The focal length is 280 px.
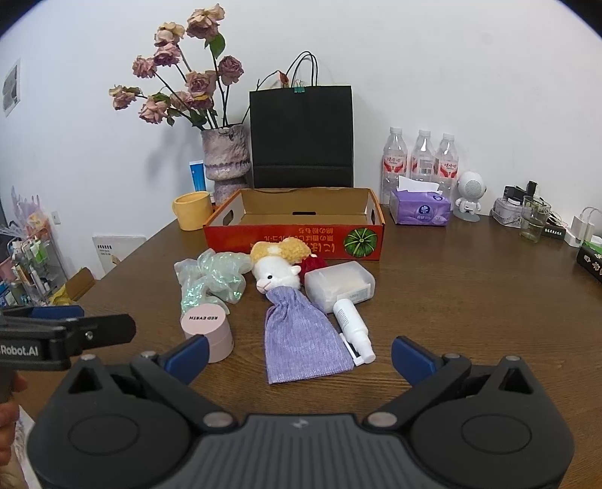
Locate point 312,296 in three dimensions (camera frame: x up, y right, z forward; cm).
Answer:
(-3.6, 1.6, 39.7)

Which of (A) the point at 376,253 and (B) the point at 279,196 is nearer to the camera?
(A) the point at 376,253

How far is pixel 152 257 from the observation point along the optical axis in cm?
56.7

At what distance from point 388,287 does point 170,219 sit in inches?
34.78

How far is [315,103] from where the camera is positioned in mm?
572

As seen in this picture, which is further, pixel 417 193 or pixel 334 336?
pixel 417 193

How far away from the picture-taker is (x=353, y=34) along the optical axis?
53.6 centimetres

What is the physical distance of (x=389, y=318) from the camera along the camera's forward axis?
1.229 feet

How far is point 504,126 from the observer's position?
0.56 m

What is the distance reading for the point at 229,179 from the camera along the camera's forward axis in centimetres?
72.8

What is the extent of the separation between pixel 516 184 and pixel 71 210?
1.96 meters

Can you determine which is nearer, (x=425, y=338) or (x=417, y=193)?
(x=425, y=338)

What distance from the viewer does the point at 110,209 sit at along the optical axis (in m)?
1.04

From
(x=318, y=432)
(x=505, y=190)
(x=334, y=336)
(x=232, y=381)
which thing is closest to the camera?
(x=318, y=432)

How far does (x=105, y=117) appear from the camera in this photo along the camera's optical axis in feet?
2.61

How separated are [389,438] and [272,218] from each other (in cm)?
67.4

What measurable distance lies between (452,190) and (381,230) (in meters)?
0.39

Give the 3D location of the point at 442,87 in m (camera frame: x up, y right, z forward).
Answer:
(0.497, 0.381, 0.561)

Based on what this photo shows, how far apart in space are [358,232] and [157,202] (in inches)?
33.14

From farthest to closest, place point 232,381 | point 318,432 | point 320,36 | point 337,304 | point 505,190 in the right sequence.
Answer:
point 505,190
point 320,36
point 337,304
point 232,381
point 318,432

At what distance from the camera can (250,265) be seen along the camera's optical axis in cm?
42.4

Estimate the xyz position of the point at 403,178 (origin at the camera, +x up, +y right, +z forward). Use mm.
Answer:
(239, 263, 656)

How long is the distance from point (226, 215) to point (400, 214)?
40.3 centimetres
